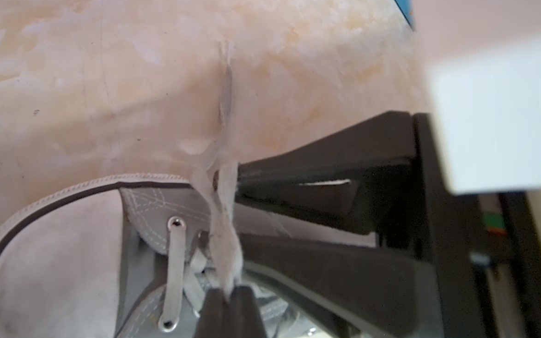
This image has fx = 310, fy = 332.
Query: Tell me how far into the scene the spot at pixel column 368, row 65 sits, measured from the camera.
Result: 33.3 cm
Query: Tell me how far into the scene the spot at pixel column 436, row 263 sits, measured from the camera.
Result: 9.9 cm
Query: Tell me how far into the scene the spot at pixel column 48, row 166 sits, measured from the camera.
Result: 15.6 cm
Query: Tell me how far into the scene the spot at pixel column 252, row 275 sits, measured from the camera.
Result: 12.4 cm
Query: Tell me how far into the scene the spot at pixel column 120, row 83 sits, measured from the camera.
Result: 18.6 cm
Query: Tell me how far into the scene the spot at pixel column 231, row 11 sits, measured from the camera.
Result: 24.9 cm
